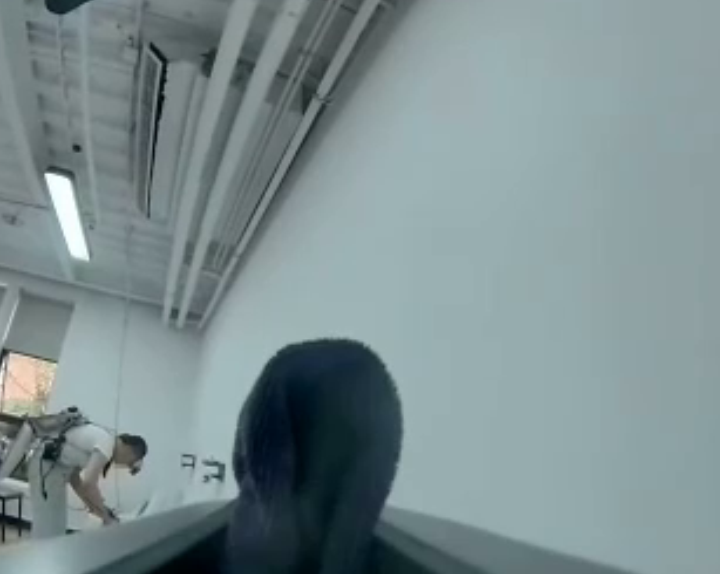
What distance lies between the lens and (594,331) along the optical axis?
364 millimetres

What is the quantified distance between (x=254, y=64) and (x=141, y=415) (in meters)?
3.390

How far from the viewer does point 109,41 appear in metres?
1.300

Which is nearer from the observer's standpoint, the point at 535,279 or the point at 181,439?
the point at 535,279

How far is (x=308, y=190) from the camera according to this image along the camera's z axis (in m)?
1.490

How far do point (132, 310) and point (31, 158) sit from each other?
2321 millimetres

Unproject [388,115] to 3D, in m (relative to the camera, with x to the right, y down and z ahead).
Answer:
(0.091, -0.493, 0.989)

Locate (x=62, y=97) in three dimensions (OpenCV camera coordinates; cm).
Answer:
(-167.2, -119.5, 150.0)

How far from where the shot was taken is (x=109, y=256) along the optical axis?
305.6 centimetres

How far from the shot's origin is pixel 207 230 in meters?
2.198

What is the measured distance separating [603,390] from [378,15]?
1.492 meters

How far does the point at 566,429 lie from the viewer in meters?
0.351

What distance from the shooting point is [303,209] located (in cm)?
147.1

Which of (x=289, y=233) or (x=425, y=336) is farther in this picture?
(x=289, y=233)

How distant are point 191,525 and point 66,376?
165.33 inches

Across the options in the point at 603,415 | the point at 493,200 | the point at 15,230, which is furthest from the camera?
the point at 15,230

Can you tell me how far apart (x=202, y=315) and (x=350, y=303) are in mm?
3422

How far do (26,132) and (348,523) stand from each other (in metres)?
2.631

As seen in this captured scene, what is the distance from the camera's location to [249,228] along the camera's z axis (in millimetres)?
2094

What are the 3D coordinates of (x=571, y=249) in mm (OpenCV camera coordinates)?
(262, -50, 420)

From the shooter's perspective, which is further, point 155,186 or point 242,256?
point 242,256

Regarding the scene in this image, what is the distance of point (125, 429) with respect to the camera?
288.6cm

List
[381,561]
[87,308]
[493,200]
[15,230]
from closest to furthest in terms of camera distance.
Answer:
[381,561]
[493,200]
[15,230]
[87,308]
